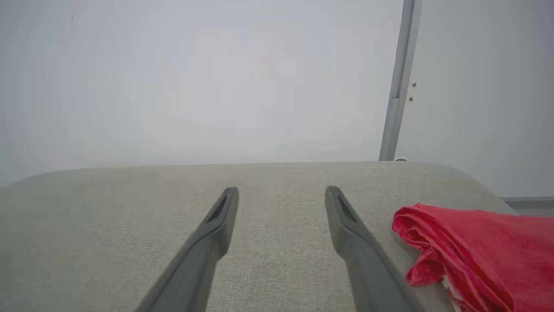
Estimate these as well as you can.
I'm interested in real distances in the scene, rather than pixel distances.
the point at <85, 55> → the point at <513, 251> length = 891 millimeters
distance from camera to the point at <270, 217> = 298 millimeters
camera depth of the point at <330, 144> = 625 millimeters
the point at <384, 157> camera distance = 633 millimeters
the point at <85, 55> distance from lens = 548 millimeters
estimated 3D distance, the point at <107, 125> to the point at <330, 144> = 674 millimeters
